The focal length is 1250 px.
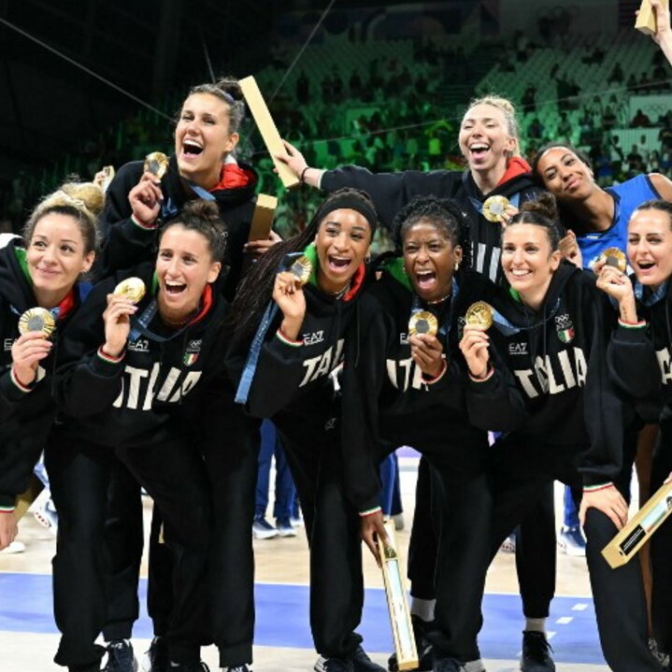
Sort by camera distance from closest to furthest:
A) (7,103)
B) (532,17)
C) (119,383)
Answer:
1. (119,383)
2. (7,103)
3. (532,17)

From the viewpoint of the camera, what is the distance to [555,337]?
438 centimetres

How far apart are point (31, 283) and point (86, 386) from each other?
1.31 feet

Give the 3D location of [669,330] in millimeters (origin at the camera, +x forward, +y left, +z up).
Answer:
(4249, -1140, 19)

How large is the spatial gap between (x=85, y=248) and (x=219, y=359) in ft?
2.00

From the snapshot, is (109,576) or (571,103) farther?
(571,103)

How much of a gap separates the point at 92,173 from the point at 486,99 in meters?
16.9

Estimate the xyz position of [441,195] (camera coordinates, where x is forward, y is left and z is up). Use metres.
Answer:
(5.07, -0.43, 0.57)

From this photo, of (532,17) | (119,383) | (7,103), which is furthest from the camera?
(532,17)

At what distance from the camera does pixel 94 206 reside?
511 cm

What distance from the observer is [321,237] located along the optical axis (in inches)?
171

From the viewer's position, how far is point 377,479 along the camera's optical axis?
4384 mm

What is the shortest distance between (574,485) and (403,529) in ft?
12.6

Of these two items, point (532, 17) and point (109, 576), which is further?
point (532, 17)

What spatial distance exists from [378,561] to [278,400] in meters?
0.69

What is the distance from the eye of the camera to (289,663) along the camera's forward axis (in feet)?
16.2

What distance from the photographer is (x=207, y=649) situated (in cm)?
524

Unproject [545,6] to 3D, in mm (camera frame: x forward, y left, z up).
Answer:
(23736, -4003, 6309)

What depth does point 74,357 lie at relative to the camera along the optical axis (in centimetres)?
407

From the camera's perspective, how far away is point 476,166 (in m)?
4.97

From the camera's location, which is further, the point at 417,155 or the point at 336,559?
the point at 417,155

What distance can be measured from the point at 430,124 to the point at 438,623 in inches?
708

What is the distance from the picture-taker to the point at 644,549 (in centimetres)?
492
